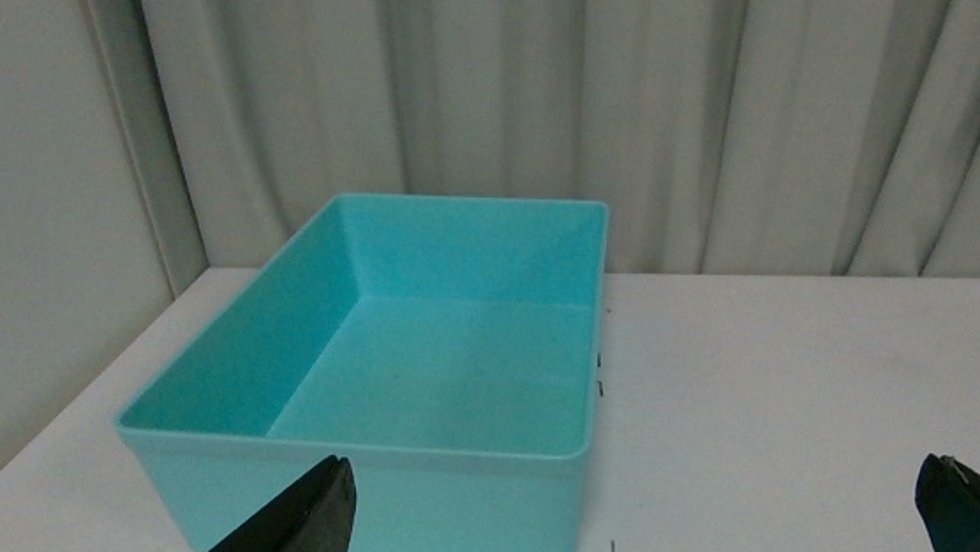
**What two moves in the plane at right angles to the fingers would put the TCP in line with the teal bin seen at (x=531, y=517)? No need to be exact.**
Jog 25 millimeters to the left and 198 millimeters down.

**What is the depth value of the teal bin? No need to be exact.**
Roughly 356 millimeters from the viewpoint.

